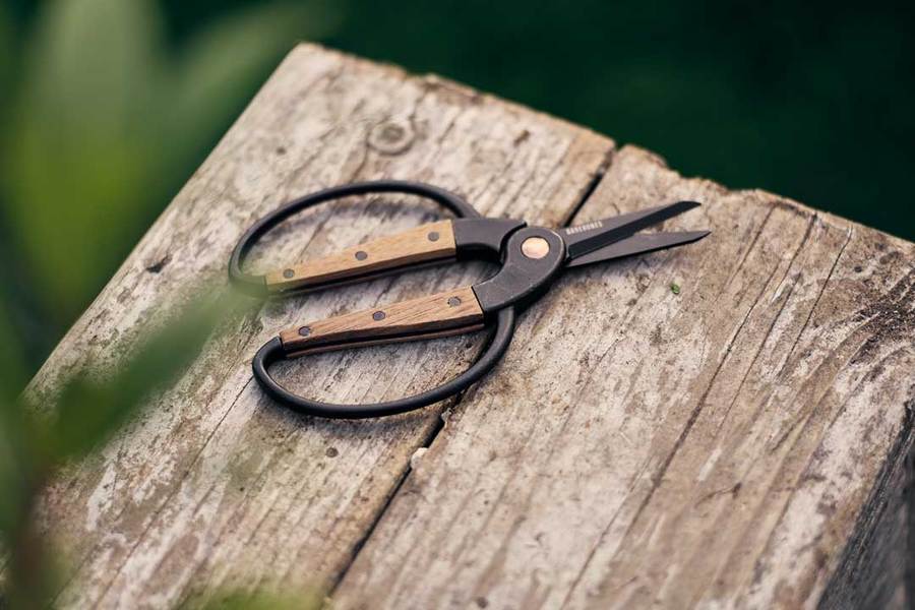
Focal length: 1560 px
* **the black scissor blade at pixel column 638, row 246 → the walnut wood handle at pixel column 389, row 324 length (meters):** 0.098
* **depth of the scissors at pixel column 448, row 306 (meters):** 0.554
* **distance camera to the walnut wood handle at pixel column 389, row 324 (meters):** 0.550
